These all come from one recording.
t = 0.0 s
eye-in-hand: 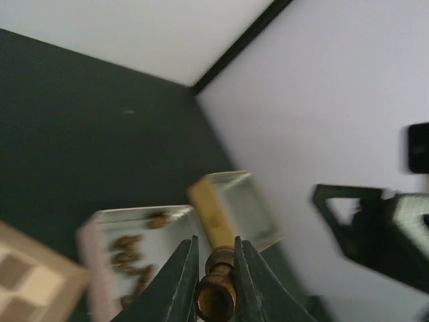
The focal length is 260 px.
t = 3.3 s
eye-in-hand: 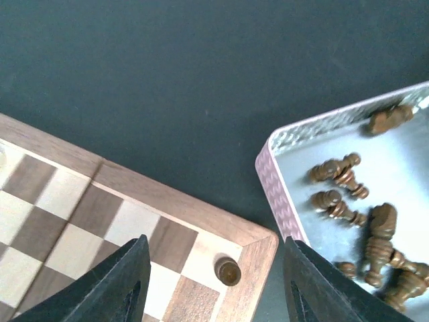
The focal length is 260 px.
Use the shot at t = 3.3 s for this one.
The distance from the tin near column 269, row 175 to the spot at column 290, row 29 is 6.8 inches.
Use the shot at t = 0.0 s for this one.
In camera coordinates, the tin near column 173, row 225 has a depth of 18.5 inches.
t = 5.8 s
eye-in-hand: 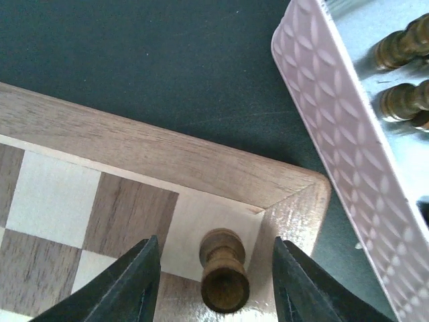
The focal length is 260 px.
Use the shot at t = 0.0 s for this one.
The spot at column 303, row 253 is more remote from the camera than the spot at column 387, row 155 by 4.4 inches.
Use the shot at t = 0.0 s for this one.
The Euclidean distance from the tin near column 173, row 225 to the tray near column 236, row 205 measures 8.9 inches.
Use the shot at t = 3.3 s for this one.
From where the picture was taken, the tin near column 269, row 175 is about 7.7 inches away.
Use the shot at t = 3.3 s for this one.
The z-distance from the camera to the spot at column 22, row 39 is 10.3 inches.
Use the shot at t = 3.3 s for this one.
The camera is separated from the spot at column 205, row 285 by 7.0 inches.
